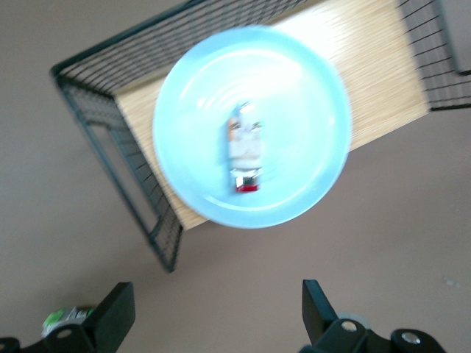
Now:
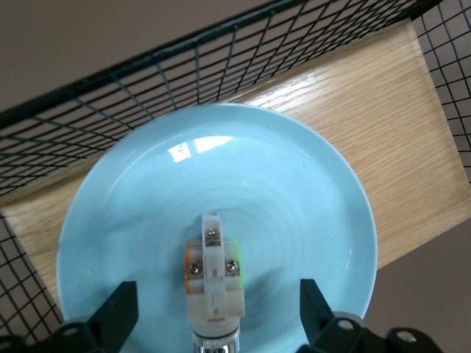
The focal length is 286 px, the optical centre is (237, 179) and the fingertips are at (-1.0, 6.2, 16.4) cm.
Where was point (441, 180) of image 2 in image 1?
[402, 88]
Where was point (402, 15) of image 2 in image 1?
out of view
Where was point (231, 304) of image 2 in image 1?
[255, 148]
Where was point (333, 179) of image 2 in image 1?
[324, 81]
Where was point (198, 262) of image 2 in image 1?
[235, 124]
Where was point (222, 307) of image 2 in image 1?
[250, 150]
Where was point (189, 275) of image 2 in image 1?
[230, 130]
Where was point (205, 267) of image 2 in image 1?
[240, 125]
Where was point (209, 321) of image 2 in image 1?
[242, 158]
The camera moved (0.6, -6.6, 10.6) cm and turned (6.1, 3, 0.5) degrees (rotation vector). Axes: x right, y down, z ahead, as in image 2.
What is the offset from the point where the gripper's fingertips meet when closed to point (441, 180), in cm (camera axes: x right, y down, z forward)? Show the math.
In image 1: (402, 88)
Lens distortion: small
Without the rotation = (402, 88) rotated by (-6.1, -3, -0.5) degrees = (378, 121)
Parallax in x = 378 - 441 = -63 px
Pixels from centre = 378 - 237 = 141 px
Depth = (focal length * move right - pixels from centre * move ahead) / parallax = (286 * 0.6 - 141 * 10.6) / (-63) = (171.6 - 1494.6) / (-63) = -1323 / (-63) = 21.0 cm
Right of the camera ≈ 15.2 cm
Down from the camera ≈ 0.1 cm
From the fingertips = (right, down, depth) - fingertips = (15.2, 0.1, 21.0) - (-1.0, 6.2, 16.4) = (16.2, -6.1, 4.6) cm
Between the fingers? no
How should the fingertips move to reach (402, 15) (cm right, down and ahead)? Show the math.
In image 1: out of view, so can't triangulate
Depth ≈ 18.8 cm
Right of the camera = (x - centre x) * depth / focal length = (402 - 237) * 18.8 / 286 = 10.8 cm
Down from the camera = (y - centre y) * depth / focal length = (15 - 179) * 18.8 / 286 = -10.8 cm
From the fingertips = (right, down, depth) - fingertips = (10.8, -10.8, 18.8) - (-1.0, 6.2, 16.4) = (11.8, -17.0, 2.4) cm
Between the fingers? no
